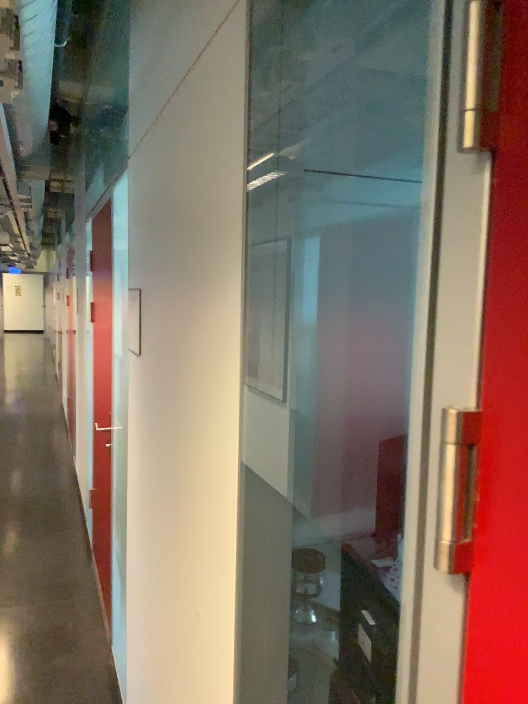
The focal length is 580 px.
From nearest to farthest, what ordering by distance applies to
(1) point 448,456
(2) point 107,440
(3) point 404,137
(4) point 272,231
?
(1) point 448,456, (4) point 272,231, (3) point 404,137, (2) point 107,440

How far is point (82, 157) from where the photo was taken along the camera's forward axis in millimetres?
4137

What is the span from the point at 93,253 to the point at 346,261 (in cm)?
218

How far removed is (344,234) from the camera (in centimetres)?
95

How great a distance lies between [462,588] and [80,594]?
3.26 meters

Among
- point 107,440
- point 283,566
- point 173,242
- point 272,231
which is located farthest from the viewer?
point 107,440

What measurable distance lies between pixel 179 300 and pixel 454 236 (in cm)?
94

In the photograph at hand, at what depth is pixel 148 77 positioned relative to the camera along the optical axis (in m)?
1.75

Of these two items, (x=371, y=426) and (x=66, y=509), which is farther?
(x=66, y=509)

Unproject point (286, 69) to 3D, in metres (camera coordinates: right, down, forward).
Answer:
(0.04, -0.42, 0.89)

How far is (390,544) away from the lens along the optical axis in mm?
2133

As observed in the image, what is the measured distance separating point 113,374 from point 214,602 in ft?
5.63

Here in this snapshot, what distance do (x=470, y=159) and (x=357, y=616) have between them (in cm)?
97

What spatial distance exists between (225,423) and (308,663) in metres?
0.45

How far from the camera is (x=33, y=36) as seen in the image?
6.91 ft

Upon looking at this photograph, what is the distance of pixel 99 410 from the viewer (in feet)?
9.87

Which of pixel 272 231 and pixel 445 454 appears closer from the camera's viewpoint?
pixel 445 454

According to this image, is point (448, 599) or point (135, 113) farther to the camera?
point (135, 113)

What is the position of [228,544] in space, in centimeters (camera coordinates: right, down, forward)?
(-6, 34, 98)

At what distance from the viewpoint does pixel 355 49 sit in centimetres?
134

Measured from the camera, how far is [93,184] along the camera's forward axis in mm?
3826

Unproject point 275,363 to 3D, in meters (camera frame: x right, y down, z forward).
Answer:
(0.02, 0.03, 0.92)

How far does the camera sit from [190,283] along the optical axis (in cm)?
123
